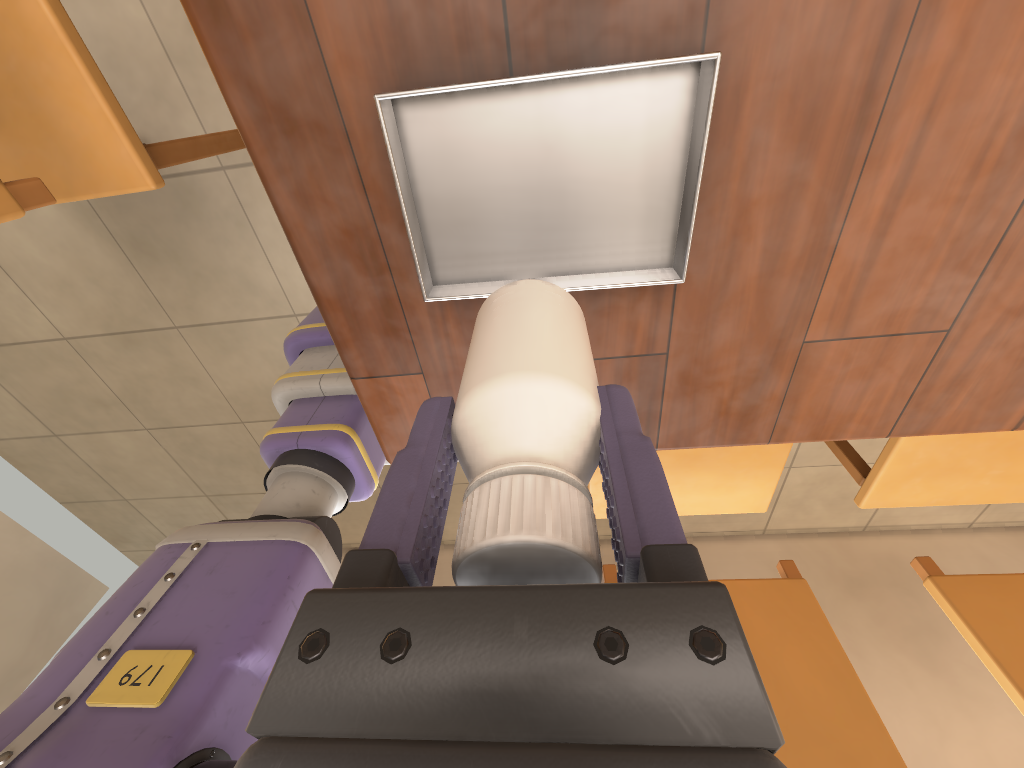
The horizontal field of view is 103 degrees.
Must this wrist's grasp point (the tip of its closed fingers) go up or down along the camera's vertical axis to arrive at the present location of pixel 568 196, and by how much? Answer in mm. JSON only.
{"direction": "up", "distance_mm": 159}

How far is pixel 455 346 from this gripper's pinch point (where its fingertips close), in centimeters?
30.6

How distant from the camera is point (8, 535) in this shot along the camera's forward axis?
6.739 ft

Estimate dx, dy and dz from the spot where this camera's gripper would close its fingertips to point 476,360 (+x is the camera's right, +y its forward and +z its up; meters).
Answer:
(-0.015, -0.006, 0.016)

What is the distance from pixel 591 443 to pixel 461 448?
0.114 ft

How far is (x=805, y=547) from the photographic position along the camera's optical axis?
1791 millimetres

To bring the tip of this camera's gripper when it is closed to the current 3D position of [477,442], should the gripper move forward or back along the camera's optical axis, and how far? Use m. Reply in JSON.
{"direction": "back", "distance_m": 0.026}

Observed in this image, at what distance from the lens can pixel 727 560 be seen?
5.872 feet

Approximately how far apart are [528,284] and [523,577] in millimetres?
104

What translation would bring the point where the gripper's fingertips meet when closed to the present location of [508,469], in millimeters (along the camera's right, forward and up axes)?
(-5, -38, -11)

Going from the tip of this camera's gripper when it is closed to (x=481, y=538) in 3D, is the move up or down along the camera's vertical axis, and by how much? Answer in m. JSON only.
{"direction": "down", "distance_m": 0.022}

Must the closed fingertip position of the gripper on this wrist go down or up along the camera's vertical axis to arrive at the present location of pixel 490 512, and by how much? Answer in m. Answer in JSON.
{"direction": "down", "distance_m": 0.018}

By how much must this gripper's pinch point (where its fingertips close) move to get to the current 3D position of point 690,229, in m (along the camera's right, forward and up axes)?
(0.132, 0.181, 0.126)

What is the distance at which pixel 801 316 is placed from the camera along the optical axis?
0.388 m

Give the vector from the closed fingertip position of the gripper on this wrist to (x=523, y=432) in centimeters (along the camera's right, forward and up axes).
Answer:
(-0.1, -3.1, -0.3)

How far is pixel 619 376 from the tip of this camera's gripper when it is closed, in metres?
0.329

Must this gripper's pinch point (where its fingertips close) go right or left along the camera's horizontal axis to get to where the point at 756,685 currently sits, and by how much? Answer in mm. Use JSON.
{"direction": "right", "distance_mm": 27}

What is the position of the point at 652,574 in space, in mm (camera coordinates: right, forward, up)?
(25, 73, -34)

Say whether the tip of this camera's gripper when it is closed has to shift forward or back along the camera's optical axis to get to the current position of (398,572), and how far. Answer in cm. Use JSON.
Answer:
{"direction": "back", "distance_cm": 4.6}

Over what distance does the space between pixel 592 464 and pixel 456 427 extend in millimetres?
38
